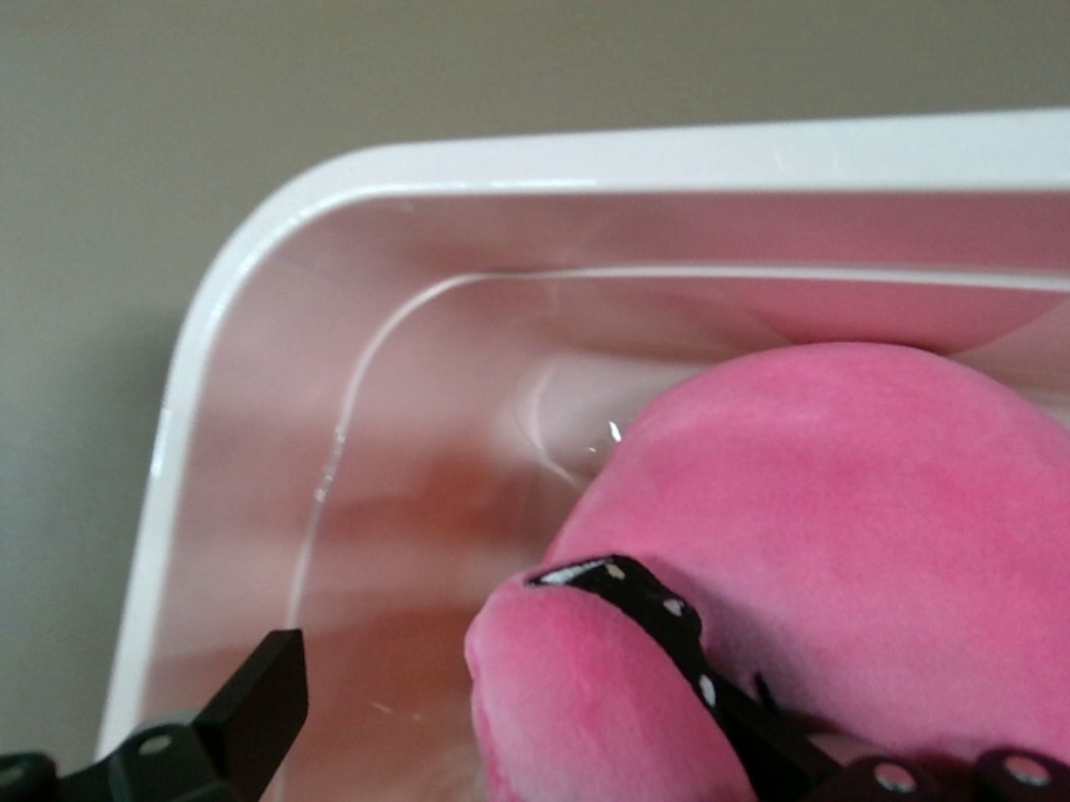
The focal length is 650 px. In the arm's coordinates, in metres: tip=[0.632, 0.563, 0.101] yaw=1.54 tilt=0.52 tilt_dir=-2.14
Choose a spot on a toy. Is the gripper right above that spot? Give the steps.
Toy: at (853, 505)
Going straight down, the gripper lands at: (616, 589)
Gap right in the picture: about 0.084 m
Gap up in the picture: about 0.034 m
Picture right, in the arm's axes = (cos(yaw), sin(yaw)) = (cos(1.54), sin(1.54)) = (0.031, 1.000)
Picture up, in the arm's axes = (-sin(yaw), cos(yaw)) = (-1.000, 0.031)
Move = gap right * picture right + gap up * picture up = 0.084 * (0.031, 1.000) + 0.034 * (-1.000, 0.031) = (-0.031, 0.085) m
Target = tip + move = (0.632, 0.563) + (-0.031, 0.085) = (0.601, 0.648) m
Length of the move = sqrt((-0.031)^2 + 0.085^2) = 0.090 m
Lined up (within 0.02 m)? 0.090 >= 0.02, so no
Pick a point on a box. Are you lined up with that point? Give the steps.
Box: at (425, 343)
Going straight down, the gripper lands at: (616, 589)
Gap right in the picture: about -0.030 m
Gap up in the picture: about 0.082 m
Picture right, in the arm's axes = (cos(yaw), sin(yaw)) = (cos(1.54), sin(1.54)) = (0.031, 1.000)
Picture up, in the arm's axes = (-sin(yaw), cos(yaw)) = (-1.000, 0.031)
Move = gap right * picture right + gap up * picture up = -0.030 * (0.031, 1.000) + 0.082 * (-1.000, 0.031) = (-0.083, -0.027) m
Target = tip + move = (0.632, 0.563) + (-0.083, -0.027) = (0.549, 0.536) m
Length of the move = sqrt((-0.083)^2 + (-0.027)^2) = 0.087 m
Lined up (within 0.02 m)? 0.087 >= 0.02, so no
